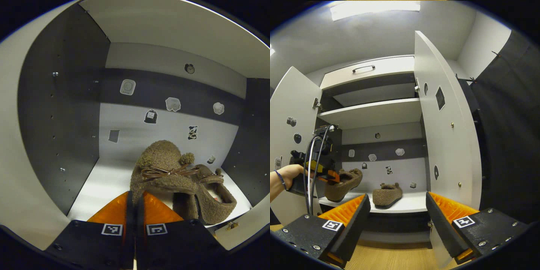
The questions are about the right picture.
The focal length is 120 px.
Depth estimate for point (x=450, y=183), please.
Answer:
Looks like 18 cm.
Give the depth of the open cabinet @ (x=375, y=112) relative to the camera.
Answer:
The depth is 54 cm.
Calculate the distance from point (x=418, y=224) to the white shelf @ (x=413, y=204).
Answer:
They're about 23 cm apart.
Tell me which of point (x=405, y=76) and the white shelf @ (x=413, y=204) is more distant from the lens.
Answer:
I think point (x=405, y=76).
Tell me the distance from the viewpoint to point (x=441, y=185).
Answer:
About 23 cm from the camera.
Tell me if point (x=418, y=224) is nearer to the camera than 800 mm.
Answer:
yep
